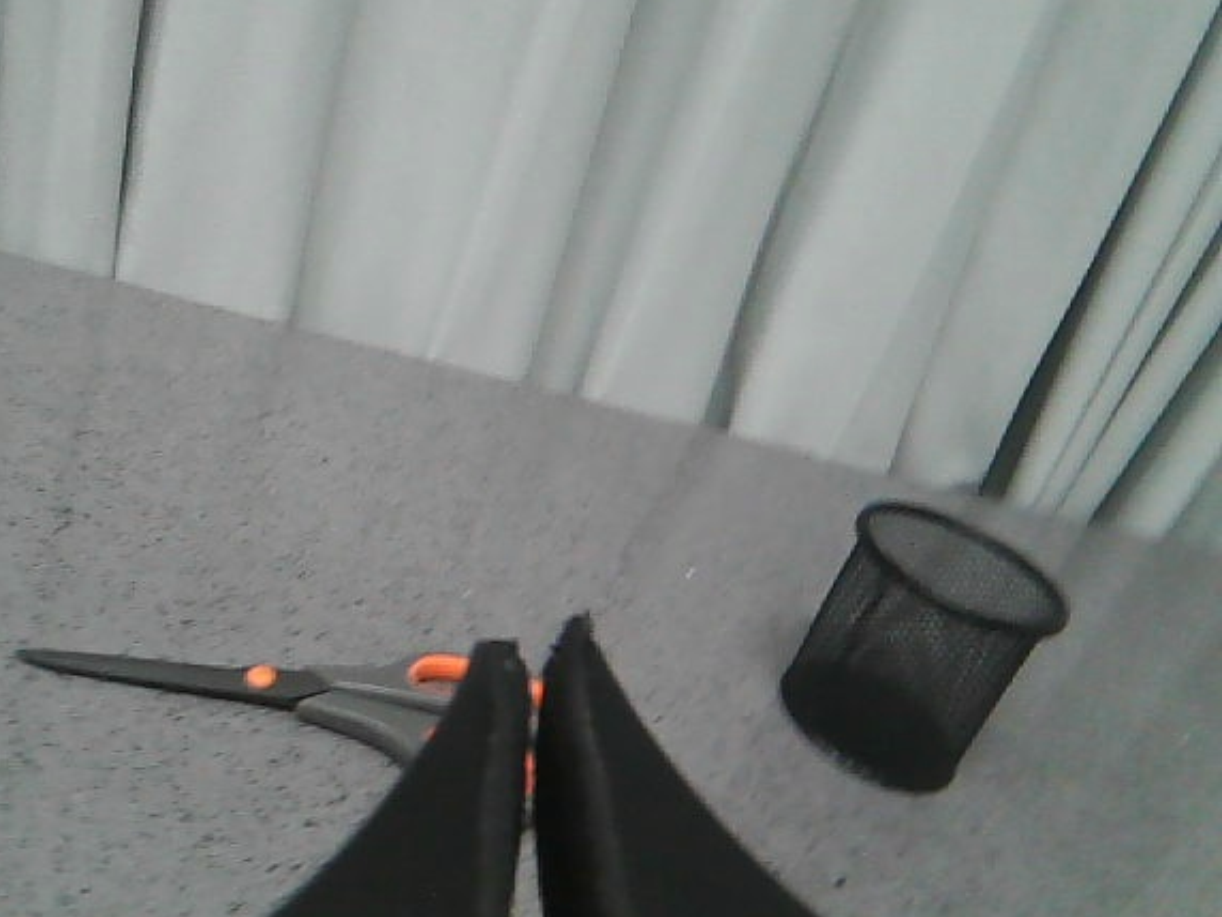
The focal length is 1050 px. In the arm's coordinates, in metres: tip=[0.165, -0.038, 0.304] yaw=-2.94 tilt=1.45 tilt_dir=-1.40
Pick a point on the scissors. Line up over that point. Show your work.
Scissors: at (389, 706)
Where the gripper would land: below the image
Gap right in the image: about 0.011 m
Gap up in the image: about 0.204 m
Image right, in the arm's axes = (cos(yaw), sin(yaw)) = (cos(-2.94), sin(-2.94)) = (-0.980, -0.200)
Image up, in the arm's axes = (-sin(yaw), cos(yaw)) = (0.200, -0.980)
Move = gap right * image right + gap up * image up = 0.011 * (-0.980, -0.200) + 0.204 * (0.200, -0.980) = (0.030, -0.202) m
Target = tip + move = (0.165, -0.038) + (0.030, -0.202) = (0.195, -0.240) m
Distance to move = sqrt(0.030^2 + (-0.202)^2) = 0.204 m
Lined up before the move (within 0.02 m)? 0.204 >= 0.02, so no
